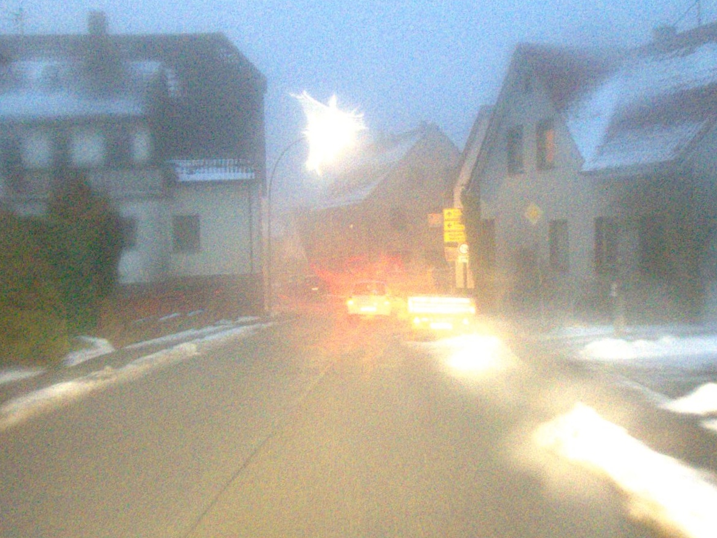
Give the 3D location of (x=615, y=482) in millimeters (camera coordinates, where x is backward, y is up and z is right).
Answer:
(-7464, -1564, 1975)

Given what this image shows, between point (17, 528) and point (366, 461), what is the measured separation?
305 centimetres

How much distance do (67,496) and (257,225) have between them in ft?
92.9

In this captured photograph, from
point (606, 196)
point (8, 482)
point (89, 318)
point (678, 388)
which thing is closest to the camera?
point (8, 482)

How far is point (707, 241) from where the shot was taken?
77.5 ft

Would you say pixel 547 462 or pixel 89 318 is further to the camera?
pixel 89 318

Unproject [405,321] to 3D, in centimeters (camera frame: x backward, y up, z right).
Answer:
(-2469, -127, 119)

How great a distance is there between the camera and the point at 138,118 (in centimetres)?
3476

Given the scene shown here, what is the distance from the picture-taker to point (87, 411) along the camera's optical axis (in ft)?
37.0

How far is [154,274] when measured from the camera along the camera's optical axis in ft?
106

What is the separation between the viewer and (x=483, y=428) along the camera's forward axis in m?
9.98

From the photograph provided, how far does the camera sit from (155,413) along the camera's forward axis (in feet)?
36.0

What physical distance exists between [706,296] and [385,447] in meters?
17.2

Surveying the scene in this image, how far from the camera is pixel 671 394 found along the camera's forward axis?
1218cm

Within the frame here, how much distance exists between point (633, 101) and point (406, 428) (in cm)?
2089

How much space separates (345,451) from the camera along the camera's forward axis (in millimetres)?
8563

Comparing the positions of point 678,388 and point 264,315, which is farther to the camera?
point 264,315

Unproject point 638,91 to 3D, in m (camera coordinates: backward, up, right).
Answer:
(-28.88, 5.00, 8.27)

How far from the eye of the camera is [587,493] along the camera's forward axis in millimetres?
7166

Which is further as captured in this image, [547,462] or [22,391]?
[22,391]

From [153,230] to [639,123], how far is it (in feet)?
51.3

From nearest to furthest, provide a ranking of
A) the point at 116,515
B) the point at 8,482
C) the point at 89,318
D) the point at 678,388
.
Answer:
the point at 116,515, the point at 8,482, the point at 678,388, the point at 89,318

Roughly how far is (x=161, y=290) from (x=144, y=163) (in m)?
7.79
